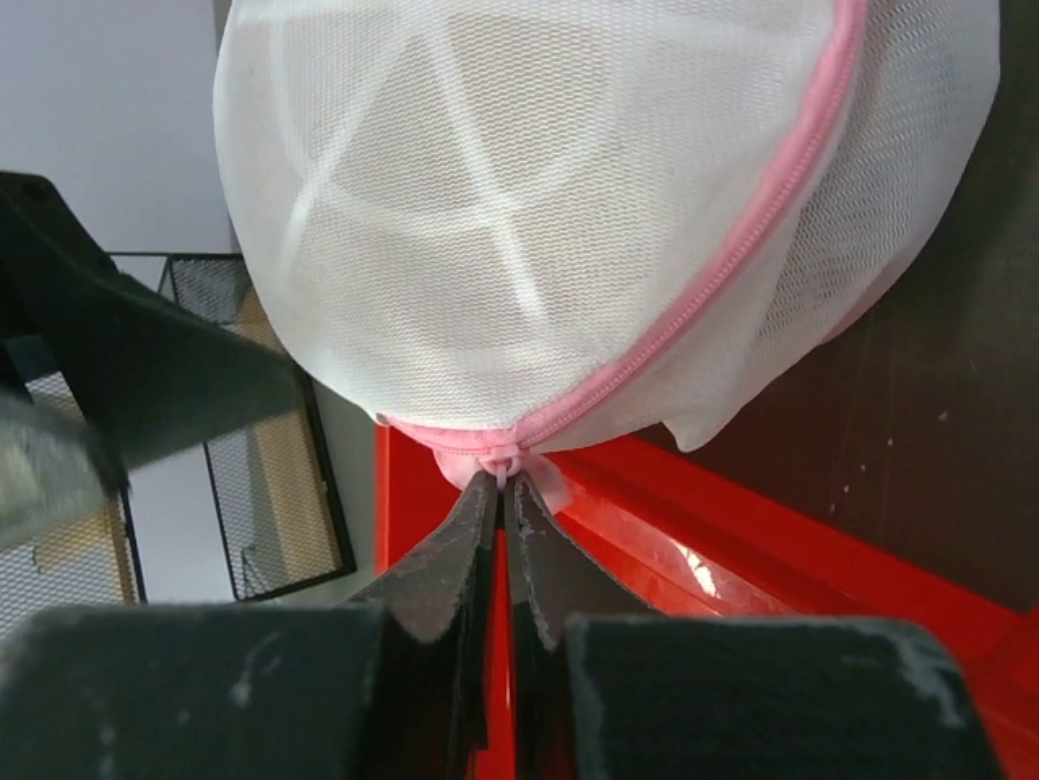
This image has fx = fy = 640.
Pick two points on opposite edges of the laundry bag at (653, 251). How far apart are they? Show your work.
Actual size ≈ 15.1 cm
Opposite edges: (244, 251), (918, 251)
Size in pixels = 918 - 244 = 674 px
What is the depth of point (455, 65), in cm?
11.6
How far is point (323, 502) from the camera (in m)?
0.544
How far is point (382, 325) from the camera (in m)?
0.136
